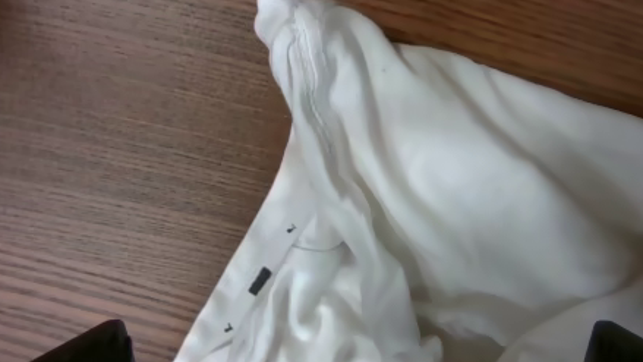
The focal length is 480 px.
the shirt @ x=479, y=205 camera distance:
17 centimetres.
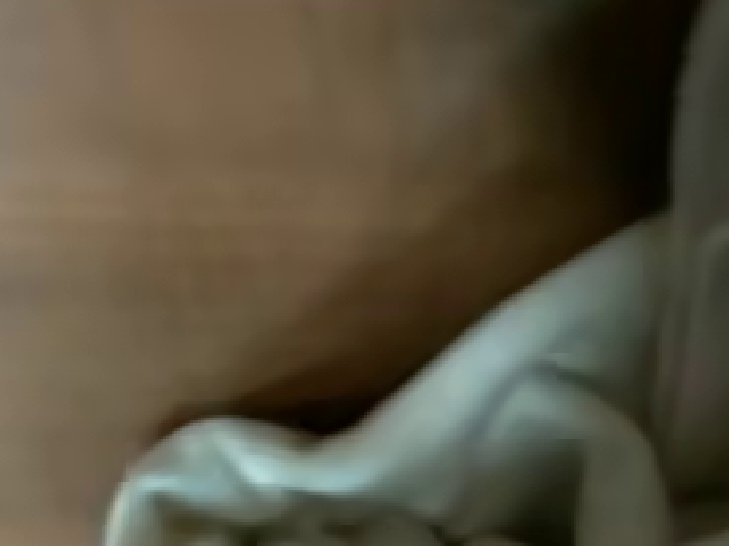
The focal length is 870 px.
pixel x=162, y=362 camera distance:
7 centimetres.
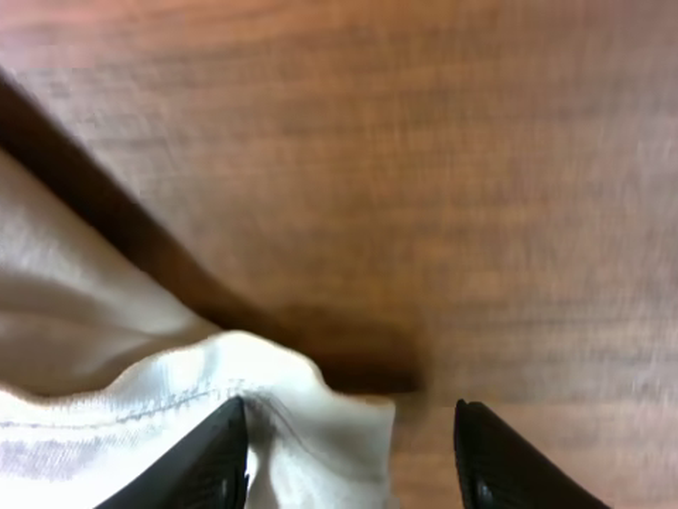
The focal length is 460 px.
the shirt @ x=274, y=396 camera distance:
11 centimetres.
